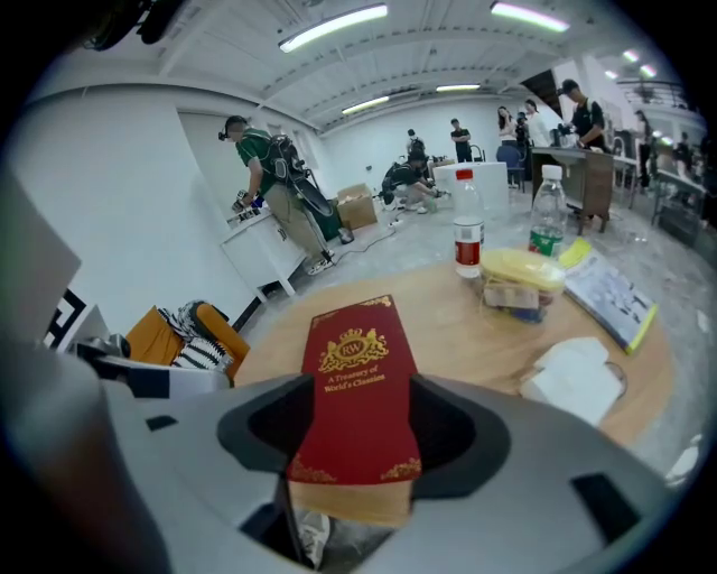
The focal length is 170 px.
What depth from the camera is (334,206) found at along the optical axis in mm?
2525

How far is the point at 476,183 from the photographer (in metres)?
1.677

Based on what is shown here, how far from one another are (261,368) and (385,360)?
315 mm

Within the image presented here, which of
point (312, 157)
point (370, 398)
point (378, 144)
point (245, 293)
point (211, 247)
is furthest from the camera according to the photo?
point (378, 144)

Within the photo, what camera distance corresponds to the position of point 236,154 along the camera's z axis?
66.46 inches

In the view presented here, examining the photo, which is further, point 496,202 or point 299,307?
point 496,202

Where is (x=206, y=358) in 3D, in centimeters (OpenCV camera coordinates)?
(-75.1, 32.8, 63.5)

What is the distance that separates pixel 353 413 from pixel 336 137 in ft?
20.622

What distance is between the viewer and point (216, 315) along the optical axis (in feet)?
2.333

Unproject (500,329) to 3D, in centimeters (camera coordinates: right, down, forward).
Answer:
(23.3, 6.1, 22.7)

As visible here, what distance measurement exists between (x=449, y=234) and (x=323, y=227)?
75.43 inches

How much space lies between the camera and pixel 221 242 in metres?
1.313

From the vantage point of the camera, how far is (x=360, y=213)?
2.596 m

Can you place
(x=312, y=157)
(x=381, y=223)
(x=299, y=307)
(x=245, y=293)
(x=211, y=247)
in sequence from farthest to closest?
(x=312, y=157)
(x=381, y=223)
(x=245, y=293)
(x=211, y=247)
(x=299, y=307)

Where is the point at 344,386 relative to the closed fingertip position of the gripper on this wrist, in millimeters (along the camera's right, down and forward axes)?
(-11, 68, 94)

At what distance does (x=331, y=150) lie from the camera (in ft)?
14.271

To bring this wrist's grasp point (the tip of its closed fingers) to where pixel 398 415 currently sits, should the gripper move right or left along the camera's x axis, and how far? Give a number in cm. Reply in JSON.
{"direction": "right", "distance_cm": 4.6}

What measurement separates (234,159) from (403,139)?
15.276 ft

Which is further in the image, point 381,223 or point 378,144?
point 378,144

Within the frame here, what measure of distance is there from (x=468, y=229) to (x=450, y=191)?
2.345m

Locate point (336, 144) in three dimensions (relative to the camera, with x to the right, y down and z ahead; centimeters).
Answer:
(-68.0, -455.5, 421.1)

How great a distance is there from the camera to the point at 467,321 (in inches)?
10.45

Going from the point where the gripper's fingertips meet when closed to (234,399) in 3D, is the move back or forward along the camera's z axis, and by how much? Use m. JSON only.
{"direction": "back", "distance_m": 0.054}

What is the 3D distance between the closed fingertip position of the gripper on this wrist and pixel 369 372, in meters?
0.110

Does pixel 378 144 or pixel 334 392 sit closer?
pixel 334 392

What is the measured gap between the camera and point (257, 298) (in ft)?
5.674

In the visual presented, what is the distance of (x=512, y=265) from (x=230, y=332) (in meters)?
1.108
